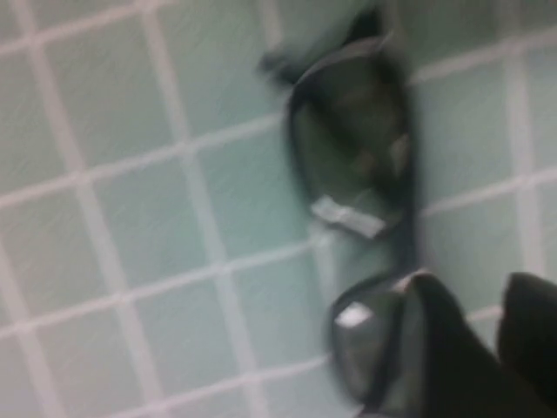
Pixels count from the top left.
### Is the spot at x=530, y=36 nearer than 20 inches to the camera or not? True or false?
True

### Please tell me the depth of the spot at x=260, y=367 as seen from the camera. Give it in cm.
22 centimeters

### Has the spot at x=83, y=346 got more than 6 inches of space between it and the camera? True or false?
True

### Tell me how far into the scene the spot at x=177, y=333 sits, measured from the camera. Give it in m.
0.22 meters

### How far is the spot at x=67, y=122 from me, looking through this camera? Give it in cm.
20 centimeters

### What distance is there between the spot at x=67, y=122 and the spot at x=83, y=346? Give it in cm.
9 centimeters

